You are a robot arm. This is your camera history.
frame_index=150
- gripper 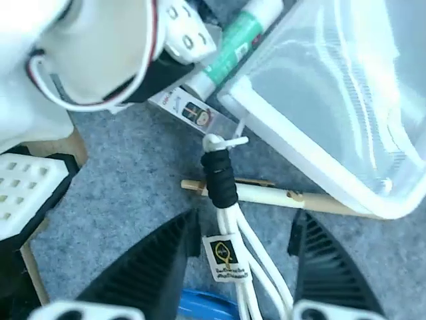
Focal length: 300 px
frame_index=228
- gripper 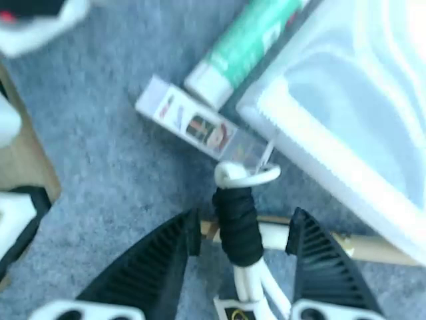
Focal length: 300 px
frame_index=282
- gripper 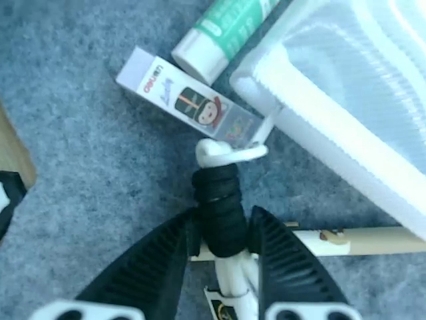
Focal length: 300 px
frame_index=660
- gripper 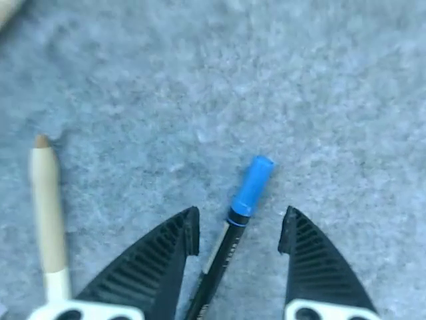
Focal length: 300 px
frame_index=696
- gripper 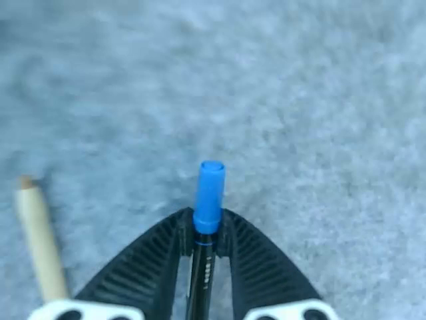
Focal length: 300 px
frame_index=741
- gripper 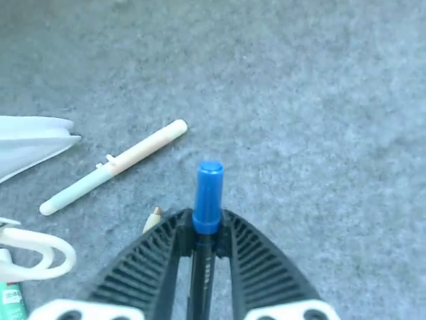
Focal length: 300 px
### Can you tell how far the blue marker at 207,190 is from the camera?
114 mm or so.

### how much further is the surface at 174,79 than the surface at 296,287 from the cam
173 mm behind.

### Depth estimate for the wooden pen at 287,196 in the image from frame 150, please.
188 mm.

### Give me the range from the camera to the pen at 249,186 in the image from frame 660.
126 mm from the camera.

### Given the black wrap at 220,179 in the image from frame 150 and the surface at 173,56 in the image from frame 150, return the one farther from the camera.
That's the black wrap at 220,179 in the image from frame 150.

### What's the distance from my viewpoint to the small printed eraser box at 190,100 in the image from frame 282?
Close to 116 mm.

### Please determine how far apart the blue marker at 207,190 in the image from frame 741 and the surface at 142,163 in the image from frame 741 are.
Best guess: 141 mm.

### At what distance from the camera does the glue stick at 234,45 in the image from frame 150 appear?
I'd estimate 189 mm.

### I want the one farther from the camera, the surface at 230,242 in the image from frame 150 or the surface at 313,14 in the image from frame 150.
The surface at 313,14 in the image from frame 150 is the more distant one.

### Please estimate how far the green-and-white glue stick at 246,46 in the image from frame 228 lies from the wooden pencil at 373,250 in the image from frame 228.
About 111 mm, straight-line.

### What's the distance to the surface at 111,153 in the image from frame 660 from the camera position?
It's roughly 136 mm from the lens.

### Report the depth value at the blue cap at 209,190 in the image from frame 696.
Roughly 112 mm from the viewpoint.

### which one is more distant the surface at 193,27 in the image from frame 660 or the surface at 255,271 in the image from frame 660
The surface at 255,271 in the image from frame 660 is further.

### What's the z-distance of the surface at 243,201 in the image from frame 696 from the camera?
About 129 mm from the camera.

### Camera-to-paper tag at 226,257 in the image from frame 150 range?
Approximately 176 mm.

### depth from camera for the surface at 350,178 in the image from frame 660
126 mm.

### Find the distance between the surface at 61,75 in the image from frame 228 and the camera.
139 mm from the camera.

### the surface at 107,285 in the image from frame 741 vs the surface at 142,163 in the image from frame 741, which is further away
I think the surface at 142,163 in the image from frame 741.

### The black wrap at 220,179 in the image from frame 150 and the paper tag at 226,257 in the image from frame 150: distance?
Approximately 48 mm.

